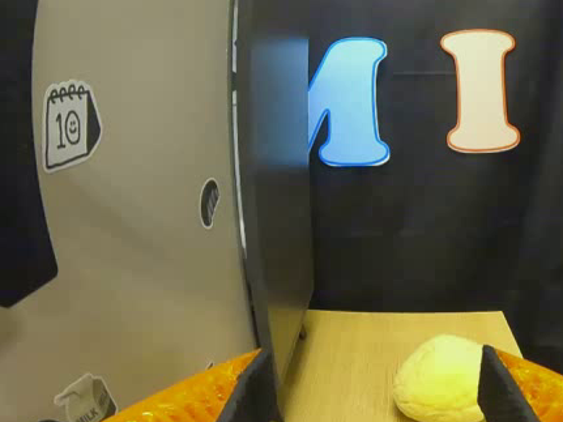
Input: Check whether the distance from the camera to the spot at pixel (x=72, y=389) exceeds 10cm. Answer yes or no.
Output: yes
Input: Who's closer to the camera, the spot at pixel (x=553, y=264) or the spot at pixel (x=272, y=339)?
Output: the spot at pixel (x=272, y=339)
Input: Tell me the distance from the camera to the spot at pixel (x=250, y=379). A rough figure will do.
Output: 13cm
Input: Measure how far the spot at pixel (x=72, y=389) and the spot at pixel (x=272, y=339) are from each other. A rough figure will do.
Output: 32cm
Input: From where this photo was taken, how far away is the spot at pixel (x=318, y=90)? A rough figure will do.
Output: 82cm
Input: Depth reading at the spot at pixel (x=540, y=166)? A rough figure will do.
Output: 78cm
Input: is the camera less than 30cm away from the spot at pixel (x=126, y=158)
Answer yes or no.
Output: yes
